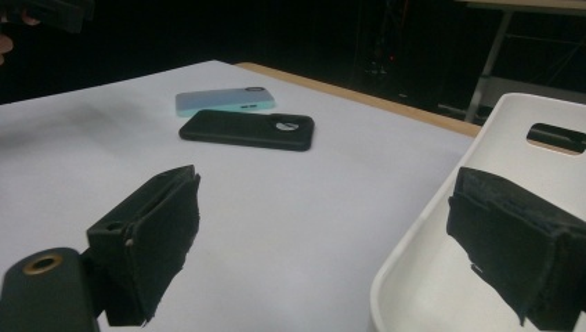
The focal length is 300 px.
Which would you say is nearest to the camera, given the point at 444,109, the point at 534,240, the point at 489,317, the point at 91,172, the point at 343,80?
the point at 534,240

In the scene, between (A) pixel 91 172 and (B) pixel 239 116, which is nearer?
(A) pixel 91 172

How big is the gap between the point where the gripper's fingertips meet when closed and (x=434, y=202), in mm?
56

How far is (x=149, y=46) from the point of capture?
1.196 meters

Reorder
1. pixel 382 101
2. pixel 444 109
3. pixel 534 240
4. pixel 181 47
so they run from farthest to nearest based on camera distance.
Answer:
pixel 444 109
pixel 181 47
pixel 382 101
pixel 534 240

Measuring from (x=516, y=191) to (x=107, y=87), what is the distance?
0.604 meters

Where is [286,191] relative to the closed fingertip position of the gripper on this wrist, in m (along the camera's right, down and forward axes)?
(-0.014, 0.019, 0.179)

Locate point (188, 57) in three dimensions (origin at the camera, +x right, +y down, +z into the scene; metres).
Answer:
(-0.471, -0.491, 1.362)

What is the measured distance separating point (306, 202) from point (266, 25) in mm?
1496

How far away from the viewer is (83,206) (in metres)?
0.266

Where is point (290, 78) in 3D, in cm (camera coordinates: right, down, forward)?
(-0.3, -18.7, 64.4)

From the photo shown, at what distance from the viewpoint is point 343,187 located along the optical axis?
0.299 metres

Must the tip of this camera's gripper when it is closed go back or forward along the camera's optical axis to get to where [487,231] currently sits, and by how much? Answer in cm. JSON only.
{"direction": "back", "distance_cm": 3.6}

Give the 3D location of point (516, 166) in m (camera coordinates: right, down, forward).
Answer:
(0.204, 0.001, 0.272)

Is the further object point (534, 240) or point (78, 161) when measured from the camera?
point (78, 161)

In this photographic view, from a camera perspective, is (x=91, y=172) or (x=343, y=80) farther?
(x=343, y=80)

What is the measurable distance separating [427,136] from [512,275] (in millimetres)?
356

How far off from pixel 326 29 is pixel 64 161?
4.659 ft

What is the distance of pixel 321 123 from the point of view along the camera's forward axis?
419 mm

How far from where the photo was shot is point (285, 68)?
1.671m

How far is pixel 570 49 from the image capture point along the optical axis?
1373 mm

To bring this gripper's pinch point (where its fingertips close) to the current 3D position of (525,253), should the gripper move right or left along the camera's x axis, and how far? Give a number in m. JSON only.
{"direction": "right", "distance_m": 0.042}

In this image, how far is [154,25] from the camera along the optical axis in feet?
3.882

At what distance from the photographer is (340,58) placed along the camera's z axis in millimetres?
1552

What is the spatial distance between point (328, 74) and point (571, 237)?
1650 mm

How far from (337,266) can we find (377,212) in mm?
74

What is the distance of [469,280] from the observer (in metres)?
0.207
